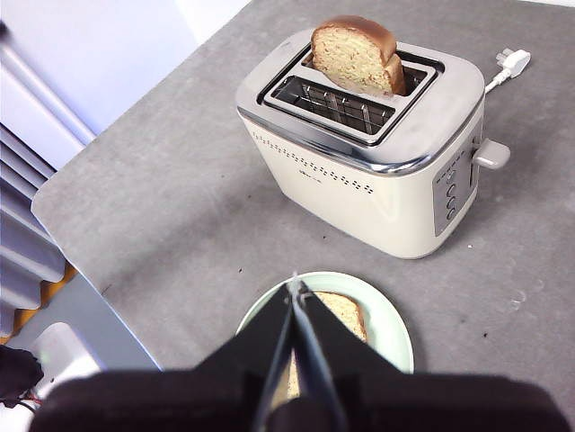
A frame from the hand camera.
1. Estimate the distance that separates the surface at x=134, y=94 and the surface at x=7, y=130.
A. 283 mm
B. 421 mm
B
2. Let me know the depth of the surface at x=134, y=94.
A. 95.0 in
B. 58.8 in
B
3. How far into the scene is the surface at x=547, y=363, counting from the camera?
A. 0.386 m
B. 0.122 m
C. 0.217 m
A
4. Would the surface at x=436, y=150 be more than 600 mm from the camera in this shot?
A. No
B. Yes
A
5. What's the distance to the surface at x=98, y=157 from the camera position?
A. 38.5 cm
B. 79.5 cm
B
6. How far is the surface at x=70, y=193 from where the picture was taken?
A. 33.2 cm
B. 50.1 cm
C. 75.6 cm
C
